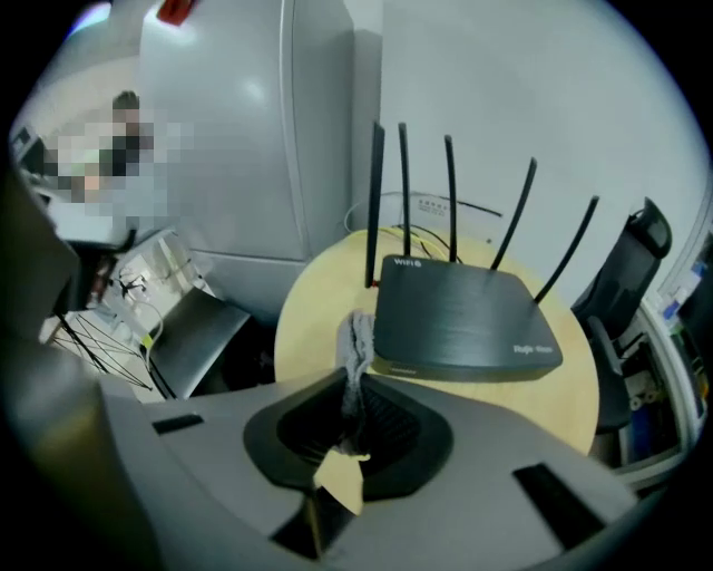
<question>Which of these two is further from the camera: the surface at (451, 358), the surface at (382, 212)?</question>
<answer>surface at (382, 212)</answer>
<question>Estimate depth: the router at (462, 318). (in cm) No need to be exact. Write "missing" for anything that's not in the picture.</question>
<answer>18</answer>
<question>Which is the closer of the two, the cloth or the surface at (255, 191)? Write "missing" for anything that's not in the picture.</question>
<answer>cloth</answer>
